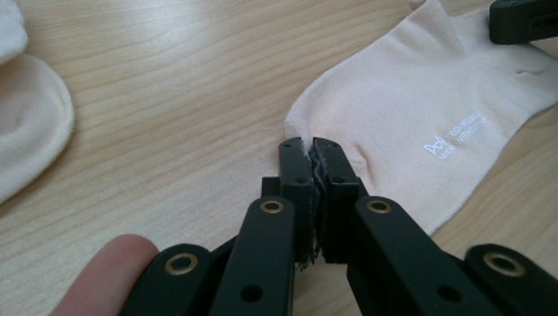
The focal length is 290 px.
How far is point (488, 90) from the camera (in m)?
0.15
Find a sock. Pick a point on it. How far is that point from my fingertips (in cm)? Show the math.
Where the fingertips would meet: pixel (303, 177), depth ≈ 11.4 cm
Sock: pixel (423, 104), depth ≈ 13.2 cm
Ahead = object depth - fingertip depth = 13.2 - 11.4 = 1.8 cm
Right of the fingertips ≈ 5.7 cm
Down from the fingertips ≈ -3.2 cm
Total distance = √(ahead² + right² + down²) = √(1.8² + 5.7² + (-3.2)²) = 6.8 cm
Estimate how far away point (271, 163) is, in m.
0.12
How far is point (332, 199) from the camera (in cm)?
7.7
